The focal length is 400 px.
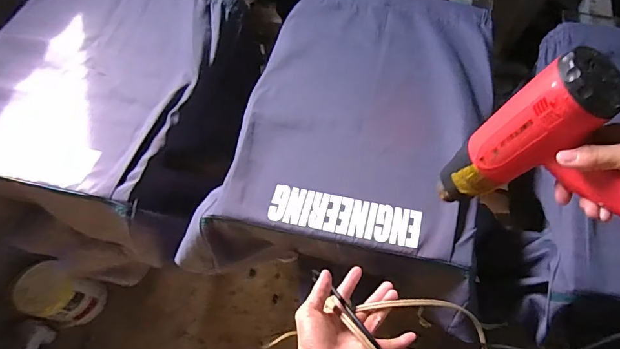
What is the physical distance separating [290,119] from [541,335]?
547 mm

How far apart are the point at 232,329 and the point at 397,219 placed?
3.621 ft

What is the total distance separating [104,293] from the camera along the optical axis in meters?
1.499

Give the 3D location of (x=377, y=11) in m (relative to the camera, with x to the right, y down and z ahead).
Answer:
(0.149, -0.349, 0.841)

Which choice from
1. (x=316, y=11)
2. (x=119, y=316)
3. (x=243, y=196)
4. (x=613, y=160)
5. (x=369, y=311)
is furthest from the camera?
(x=119, y=316)

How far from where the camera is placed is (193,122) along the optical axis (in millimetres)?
803

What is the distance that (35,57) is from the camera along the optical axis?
0.901 m

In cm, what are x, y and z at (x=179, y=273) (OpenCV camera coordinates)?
(-43.2, 33.8, 144.1)

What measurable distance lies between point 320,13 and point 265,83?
0.700ft

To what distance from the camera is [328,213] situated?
628 mm

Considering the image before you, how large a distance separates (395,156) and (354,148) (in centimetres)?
7.3

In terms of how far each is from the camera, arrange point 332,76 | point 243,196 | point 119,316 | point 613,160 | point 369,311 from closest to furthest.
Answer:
point 613,160 → point 369,311 → point 243,196 → point 332,76 → point 119,316

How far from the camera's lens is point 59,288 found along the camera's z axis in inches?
52.55

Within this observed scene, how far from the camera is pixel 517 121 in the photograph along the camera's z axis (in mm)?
360

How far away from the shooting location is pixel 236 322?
59.86 inches

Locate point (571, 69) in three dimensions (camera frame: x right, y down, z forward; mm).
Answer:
(223, -90, 309)

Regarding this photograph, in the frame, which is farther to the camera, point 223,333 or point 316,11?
point 223,333

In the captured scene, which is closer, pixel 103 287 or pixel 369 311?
pixel 369 311

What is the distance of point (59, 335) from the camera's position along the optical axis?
1434 mm

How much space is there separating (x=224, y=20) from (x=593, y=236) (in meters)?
0.814

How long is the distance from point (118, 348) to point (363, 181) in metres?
1.161

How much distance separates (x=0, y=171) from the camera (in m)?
0.769

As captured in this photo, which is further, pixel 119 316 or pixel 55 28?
pixel 119 316
